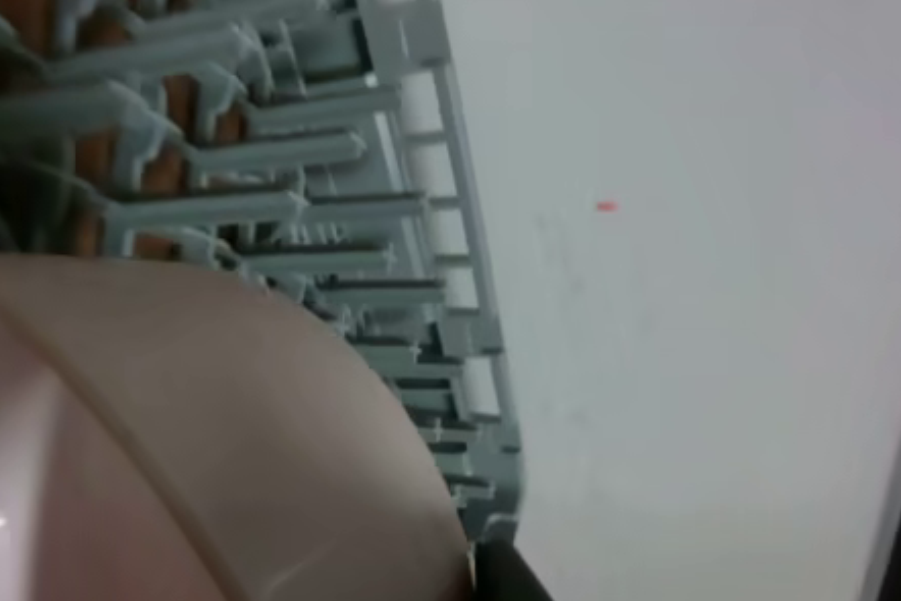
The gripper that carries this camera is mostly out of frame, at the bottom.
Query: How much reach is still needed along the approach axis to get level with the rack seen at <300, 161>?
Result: 21.7 cm.
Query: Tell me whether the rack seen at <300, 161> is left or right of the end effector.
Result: Left.
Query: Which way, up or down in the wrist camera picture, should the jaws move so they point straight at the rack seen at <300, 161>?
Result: Up.
